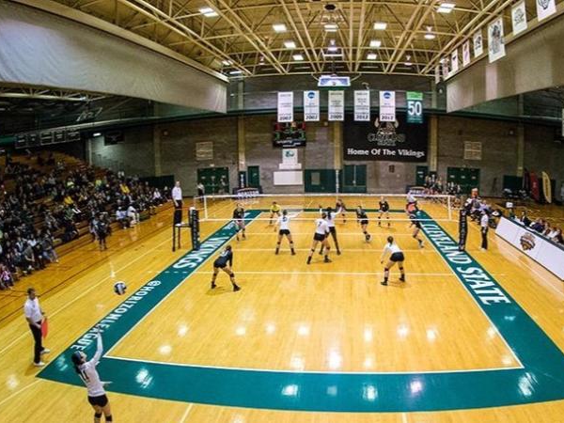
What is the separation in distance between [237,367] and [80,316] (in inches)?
244

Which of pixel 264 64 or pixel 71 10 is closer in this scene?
pixel 71 10

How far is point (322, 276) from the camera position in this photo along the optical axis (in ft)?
52.4

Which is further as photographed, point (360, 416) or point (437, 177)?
point (437, 177)

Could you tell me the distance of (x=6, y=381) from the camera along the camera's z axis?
10.1 meters

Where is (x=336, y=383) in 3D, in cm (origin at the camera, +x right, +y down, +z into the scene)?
(113, 358, 908)

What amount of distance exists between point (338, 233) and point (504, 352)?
13.1 meters

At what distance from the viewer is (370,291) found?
14.3m

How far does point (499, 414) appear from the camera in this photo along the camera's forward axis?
7880 millimetres

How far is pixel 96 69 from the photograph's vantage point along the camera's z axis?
17510 millimetres

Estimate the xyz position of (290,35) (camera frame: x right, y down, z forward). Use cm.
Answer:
(58, -1091, 2724)

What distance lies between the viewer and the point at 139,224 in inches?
1072

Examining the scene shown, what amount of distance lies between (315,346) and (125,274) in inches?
376

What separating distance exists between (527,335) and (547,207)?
26.2 m

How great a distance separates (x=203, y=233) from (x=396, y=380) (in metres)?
16.2

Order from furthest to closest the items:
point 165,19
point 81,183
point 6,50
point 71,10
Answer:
point 81,183, point 165,19, point 71,10, point 6,50

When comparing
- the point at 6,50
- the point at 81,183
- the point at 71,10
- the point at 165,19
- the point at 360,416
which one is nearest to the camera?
the point at 360,416

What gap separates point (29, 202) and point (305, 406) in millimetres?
23724

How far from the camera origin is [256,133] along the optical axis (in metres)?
38.0

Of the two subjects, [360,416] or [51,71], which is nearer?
[360,416]

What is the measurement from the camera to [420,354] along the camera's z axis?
10143 mm

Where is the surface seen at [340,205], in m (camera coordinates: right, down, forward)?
(2.89, -0.30, 21.37)

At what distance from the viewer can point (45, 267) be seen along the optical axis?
19017 millimetres
